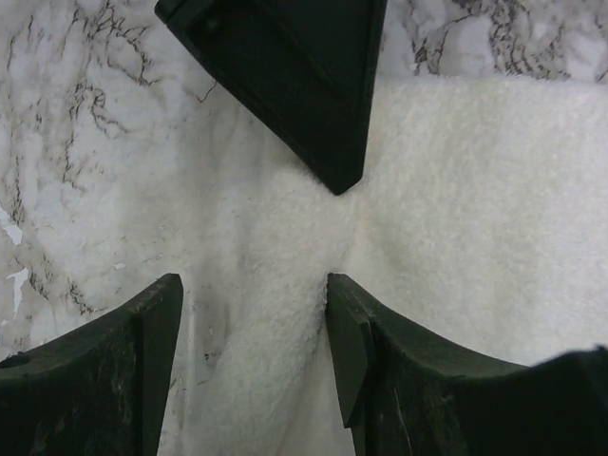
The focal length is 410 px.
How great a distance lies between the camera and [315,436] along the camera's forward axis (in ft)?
0.496

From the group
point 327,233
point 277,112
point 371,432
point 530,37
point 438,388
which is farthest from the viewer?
point 530,37

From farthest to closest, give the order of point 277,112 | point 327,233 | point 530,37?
point 530,37
point 327,233
point 277,112

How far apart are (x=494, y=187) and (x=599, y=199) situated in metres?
0.038

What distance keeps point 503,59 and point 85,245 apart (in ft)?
0.641

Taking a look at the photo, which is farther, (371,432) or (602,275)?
(602,275)

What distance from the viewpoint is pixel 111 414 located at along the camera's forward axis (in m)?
0.078

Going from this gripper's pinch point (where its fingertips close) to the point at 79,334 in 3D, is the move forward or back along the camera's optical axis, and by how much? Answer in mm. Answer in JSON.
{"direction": "back", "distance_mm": 62}

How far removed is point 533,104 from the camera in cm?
16.2

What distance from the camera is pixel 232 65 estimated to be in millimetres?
124

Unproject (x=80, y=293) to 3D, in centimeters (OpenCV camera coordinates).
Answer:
(-9.3, 2.7, 16.3)

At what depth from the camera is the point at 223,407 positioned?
0.463 feet

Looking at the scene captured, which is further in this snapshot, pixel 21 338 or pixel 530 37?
pixel 530 37

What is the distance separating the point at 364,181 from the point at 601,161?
8.7 centimetres

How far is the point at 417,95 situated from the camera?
16.5 cm

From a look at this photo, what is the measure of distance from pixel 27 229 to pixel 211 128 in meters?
0.091

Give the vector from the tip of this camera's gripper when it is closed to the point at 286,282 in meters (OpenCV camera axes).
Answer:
(0.012, 0.000, 0.000)

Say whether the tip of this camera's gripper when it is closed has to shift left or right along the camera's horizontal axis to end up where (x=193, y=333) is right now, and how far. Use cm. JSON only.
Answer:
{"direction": "left", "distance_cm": 2.6}

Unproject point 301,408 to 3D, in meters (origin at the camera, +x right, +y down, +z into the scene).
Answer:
(-0.001, 0.067, 0.151)

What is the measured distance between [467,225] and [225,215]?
0.307 ft

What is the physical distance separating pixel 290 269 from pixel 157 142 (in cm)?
8.3

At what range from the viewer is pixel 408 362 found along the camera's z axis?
73mm

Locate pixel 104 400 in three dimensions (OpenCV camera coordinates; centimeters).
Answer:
(-3.8, 3.3, 7.4)

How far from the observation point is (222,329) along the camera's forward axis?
16.1cm

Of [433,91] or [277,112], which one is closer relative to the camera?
[277,112]

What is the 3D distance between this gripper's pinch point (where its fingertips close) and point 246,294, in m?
0.006

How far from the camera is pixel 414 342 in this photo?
85mm
